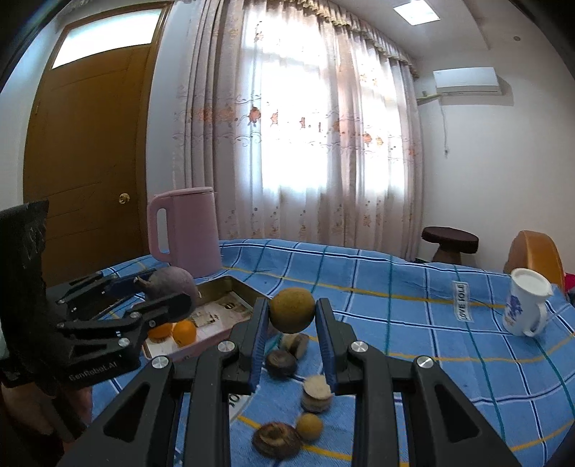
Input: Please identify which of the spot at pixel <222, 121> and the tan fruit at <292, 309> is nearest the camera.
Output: the tan fruit at <292, 309>
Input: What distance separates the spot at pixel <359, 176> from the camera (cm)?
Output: ~158.2 centimetres
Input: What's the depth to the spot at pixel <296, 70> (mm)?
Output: ~1131 millimetres
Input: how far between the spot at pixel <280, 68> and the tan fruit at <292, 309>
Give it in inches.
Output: ~60.3 inches
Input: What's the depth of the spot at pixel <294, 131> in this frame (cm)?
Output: ~124.3 centimetres
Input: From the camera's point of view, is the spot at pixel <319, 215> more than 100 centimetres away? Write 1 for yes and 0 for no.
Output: 1
